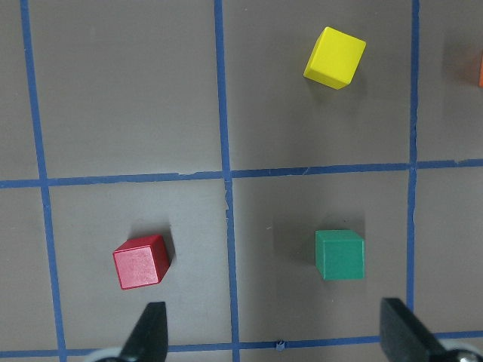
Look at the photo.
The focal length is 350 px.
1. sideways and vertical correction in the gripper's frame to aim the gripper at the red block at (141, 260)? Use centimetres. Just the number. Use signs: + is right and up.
-13.5, -6.4
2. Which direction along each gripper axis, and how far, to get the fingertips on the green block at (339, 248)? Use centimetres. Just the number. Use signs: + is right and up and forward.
10.5, -5.1, 26.1
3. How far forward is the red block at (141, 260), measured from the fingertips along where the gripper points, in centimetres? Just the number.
25.4
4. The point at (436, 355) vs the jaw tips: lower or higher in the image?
lower
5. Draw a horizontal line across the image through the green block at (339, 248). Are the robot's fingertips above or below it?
below
